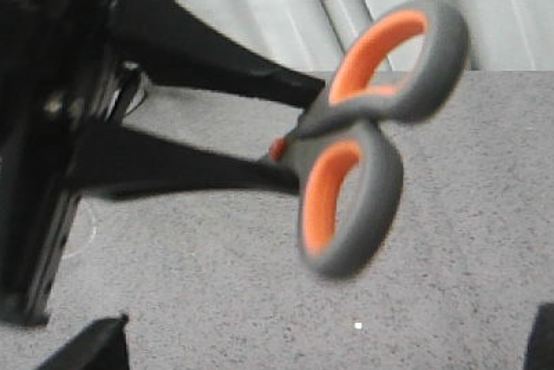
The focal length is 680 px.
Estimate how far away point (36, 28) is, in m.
0.202
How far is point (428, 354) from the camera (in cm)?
45.7
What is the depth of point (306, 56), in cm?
92.9
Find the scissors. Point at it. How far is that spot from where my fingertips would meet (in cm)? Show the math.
Where the fingertips would meet: at (334, 359), depth ≈ 11.7 cm
Scissors: at (335, 137), depth ≈ 20.4 cm
Forward = object depth - fingertip depth = 20.4 - 11.7 = 8.7 cm
Right of the fingertips ≈ 0.1 cm
Down from the fingertips ≈ -4.3 cm
Straight-line distance = sqrt(forward^2 + right^2 + down^2) = sqrt(8.7^2 + 0.1^2 + (-4.3)^2) = 9.7 cm
